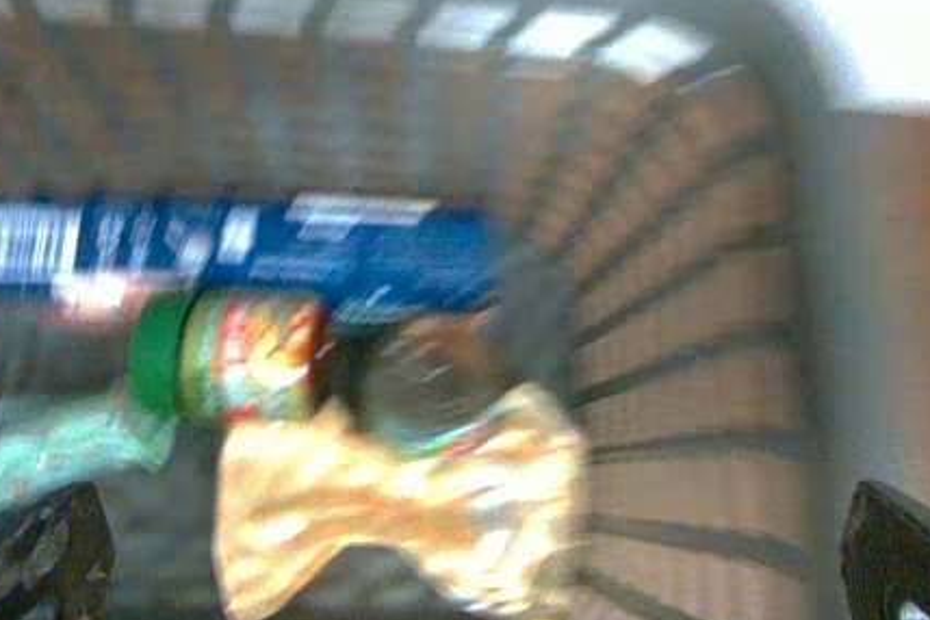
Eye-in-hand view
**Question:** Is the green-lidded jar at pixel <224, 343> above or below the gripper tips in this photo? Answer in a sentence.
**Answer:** In the photo, the green-lidded jar at pixel <224, 343> is above the gripper tips.

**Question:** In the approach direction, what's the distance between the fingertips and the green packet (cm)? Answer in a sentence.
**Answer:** Along the gripper's pointing direction, the green packet lies ahead of the fingertips by 21.2 cm.

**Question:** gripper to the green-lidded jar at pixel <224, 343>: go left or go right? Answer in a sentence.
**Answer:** In the photo, the green-lidded jar at pixel <224, 343> is found to the left of the gripper.

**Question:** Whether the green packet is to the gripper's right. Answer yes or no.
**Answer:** no

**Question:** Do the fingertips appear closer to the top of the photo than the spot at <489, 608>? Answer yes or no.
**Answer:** Yes.

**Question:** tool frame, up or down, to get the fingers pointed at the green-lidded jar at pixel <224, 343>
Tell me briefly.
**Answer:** The gripper should go down.

